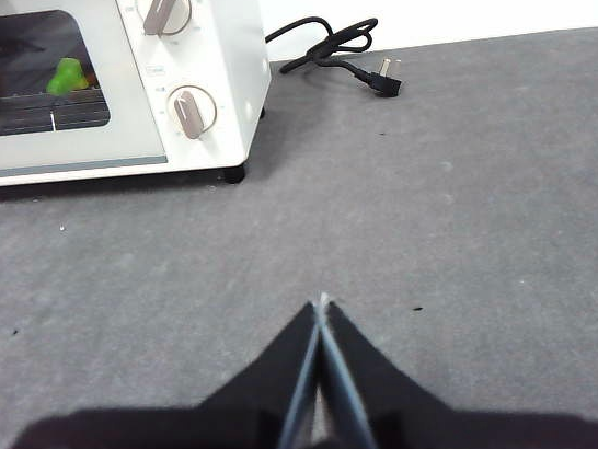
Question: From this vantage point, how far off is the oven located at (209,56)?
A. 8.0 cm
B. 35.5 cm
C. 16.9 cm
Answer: B

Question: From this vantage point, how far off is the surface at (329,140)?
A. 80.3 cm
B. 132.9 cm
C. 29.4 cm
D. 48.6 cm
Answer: D

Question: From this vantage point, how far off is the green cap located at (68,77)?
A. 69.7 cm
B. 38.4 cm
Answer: B

